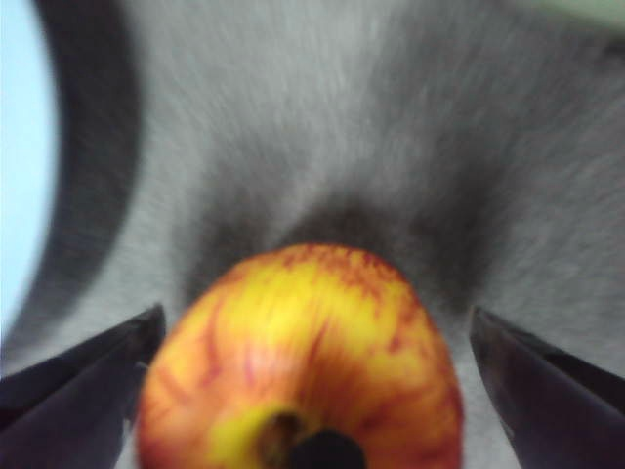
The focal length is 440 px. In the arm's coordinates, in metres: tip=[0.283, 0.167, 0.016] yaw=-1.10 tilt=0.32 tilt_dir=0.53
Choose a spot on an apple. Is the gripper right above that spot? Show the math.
Apple: at (304, 362)
Spot straight below the gripper: (319, 318)
Gap right in the image ≈ -0.001 m
Gap up in the image ≈ 0.006 m (measured parallel to the ground, though from here the point appears below the landing spot)
Image right, in the arm's axes = (cos(yaw), sin(yaw)) = (cos(-1.10), sin(-1.10)) = (0.454, -0.891)
Image up, in the arm's axes = (-sin(yaw), cos(yaw)) = (0.891, 0.454)
Move = gap right × image right + gap up × image up = -0.001 × (0.454, -0.891) + 0.006 × (0.891, 0.454) = (0.005, 0.004) m
New position = tip + move = (0.283, 0.167) + (0.005, 0.004) = (0.288, 0.171) m
Length of the move = √(0.005² + 0.004²) = 0.006 m
Lined up (within 0.02 m)? 0.006 < 0.02, so yes
